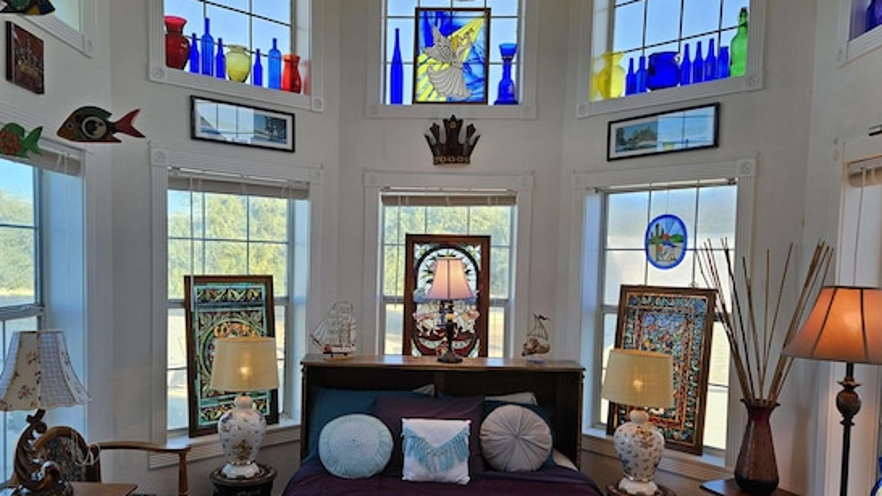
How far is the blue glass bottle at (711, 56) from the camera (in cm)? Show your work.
Edges: (711, 38), (710, 80)
Physical size ≈ 25.2 cm
Apparent size = √((711 − 710)² + (80 − 38)²) = 42 px
Focal length ≈ 650 px
Distance from the camera = focal length × physical size ÷ apparent size = 650 × 25.2 ÷ 42 = 390.0 cm
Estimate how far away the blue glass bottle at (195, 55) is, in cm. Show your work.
Edges: (194, 33), (194, 73)
Physical size ≈ 24.5 cm
Apparent size = 73 − 33 = 40 px
Distance from the camera = focal length × physical size ÷ apparent size = 650 × 24.5 ÷ 40 = 398.1 cm
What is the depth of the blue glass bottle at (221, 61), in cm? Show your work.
Edges: (220, 37), (220, 78)
Physical size ≈ 25.4 cm
Apparent size = 78 − 37 = 41 px
Distance from the camera = focal length × physical size ÷ apparent size = 650 × 25.4 ÷ 41 = 402.7 cm
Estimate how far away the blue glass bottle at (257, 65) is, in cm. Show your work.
Edges: (258, 48), (257, 86)
Physical size ≈ 24.7 cm
Apparent size = √((258 − 257)² + (86 − 48)²) = 38 px
Distance from the camera = focal length × physical size ÷ apparent size = 650 × 24.7 ÷ 38 = 422.5 cm
